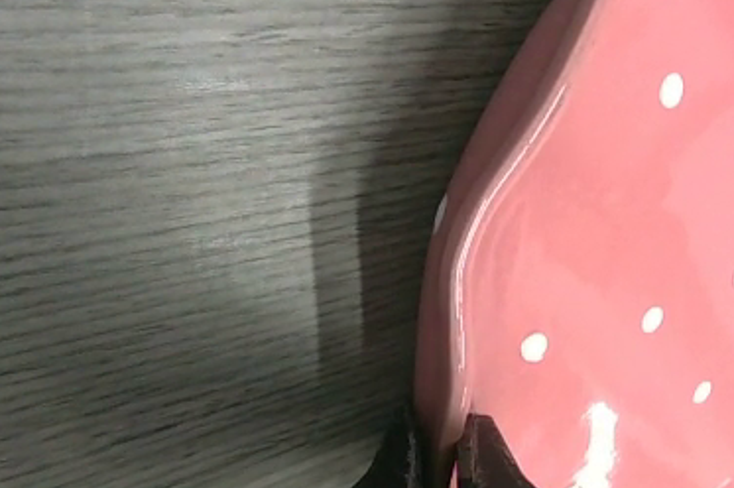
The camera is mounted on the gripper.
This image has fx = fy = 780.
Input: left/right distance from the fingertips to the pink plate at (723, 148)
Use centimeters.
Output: 6.2 cm right
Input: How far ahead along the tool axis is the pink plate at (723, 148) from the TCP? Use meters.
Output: 0.059 m
